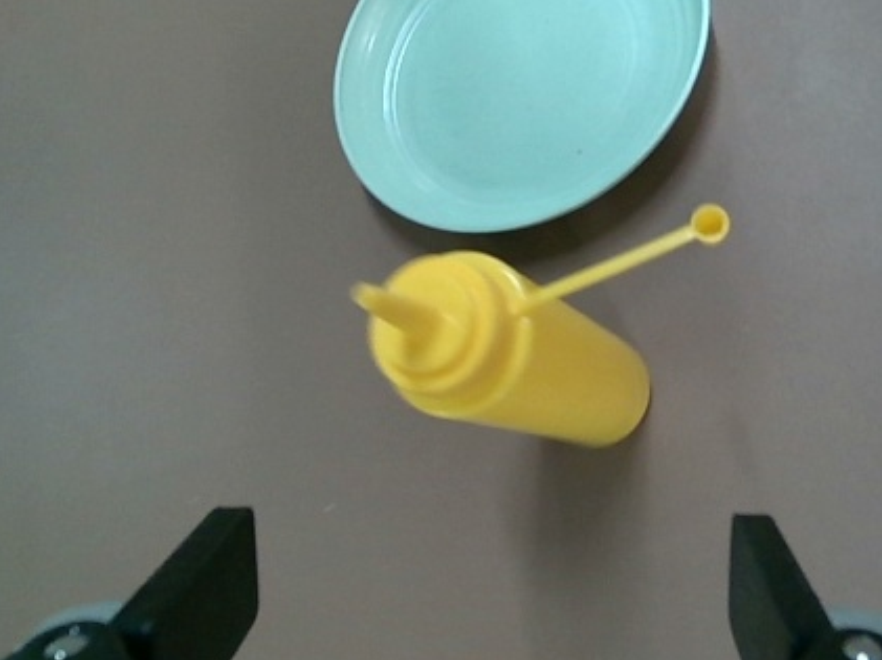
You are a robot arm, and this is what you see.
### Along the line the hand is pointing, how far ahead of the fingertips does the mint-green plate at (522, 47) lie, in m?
roughly 0.268 metres

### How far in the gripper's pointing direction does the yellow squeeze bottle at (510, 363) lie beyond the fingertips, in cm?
roughly 5.8 centimetres

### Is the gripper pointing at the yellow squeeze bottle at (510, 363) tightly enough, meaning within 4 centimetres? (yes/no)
yes

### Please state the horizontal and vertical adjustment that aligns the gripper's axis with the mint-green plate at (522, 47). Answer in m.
0.003 metres left / 0.126 metres up

